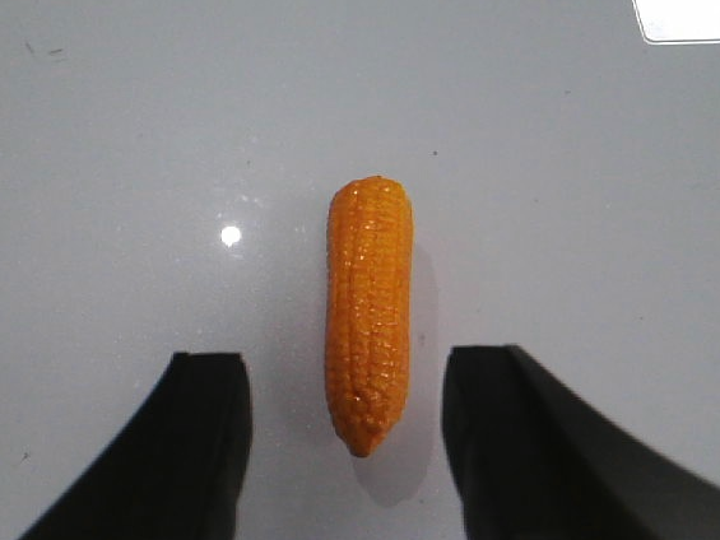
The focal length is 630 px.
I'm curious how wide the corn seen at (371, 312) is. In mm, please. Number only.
37
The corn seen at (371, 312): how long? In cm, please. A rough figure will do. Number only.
13
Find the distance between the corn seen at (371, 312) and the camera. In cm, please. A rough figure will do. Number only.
27
